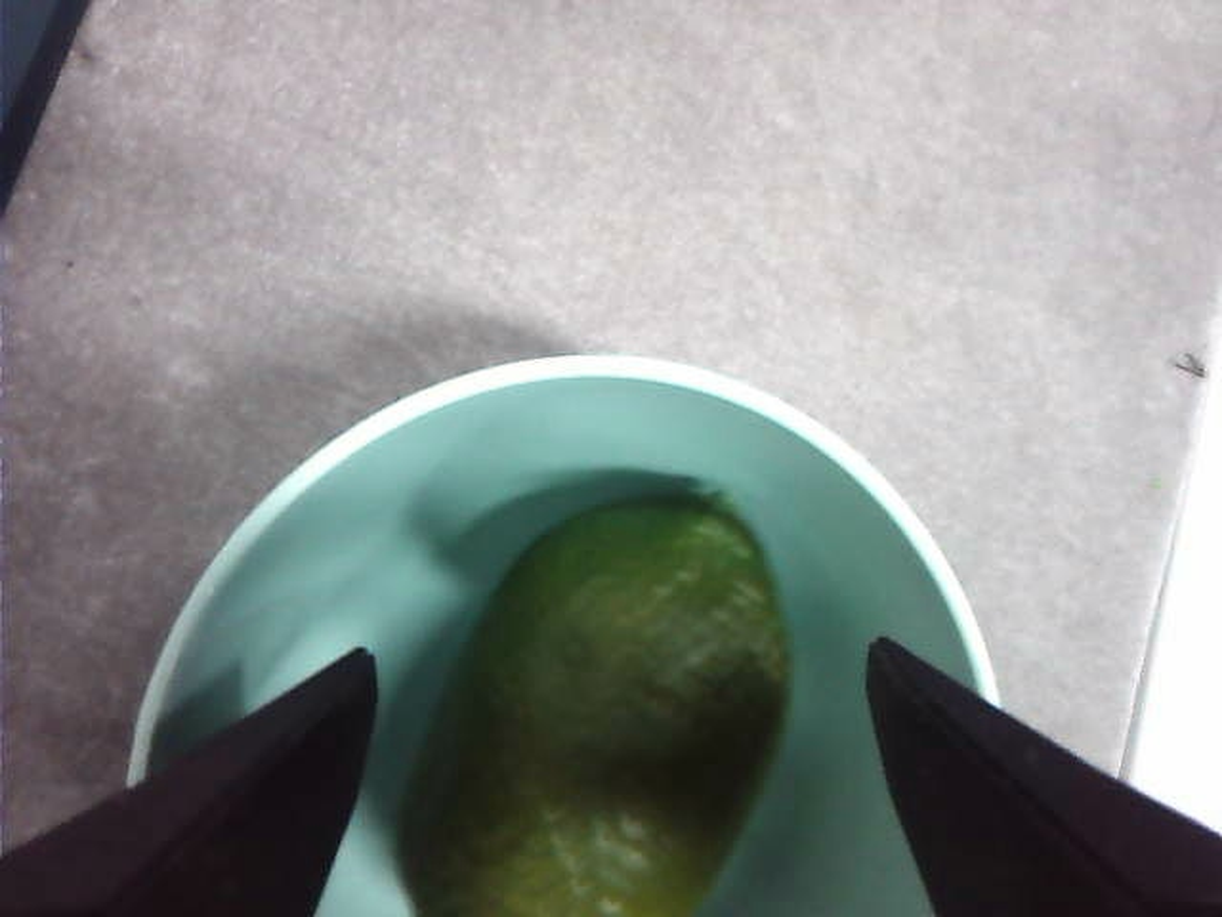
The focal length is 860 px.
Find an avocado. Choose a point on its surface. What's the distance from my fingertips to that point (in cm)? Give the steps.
Where the fingertips would meet: pixel (632, 668), depth ≈ 12.3 cm
Avocado: pixel (611, 709), depth ≈ 12.4 cm
Ahead = object depth − fingertip depth = 12.4 − 12.3 = 0.1 cm
Right of the fingertips ≈ -0.3 cm
Down from the fingertips ≈ 0.6 cm
Distance = √(ahead² + right² + down²) = √(0.1² + (-0.3)² + 0.6²) = 0.7 cm
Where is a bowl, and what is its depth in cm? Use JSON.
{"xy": [380, 514], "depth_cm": 14.4}
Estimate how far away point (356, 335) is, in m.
0.173
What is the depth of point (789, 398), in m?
0.189
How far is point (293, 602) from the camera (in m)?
0.136
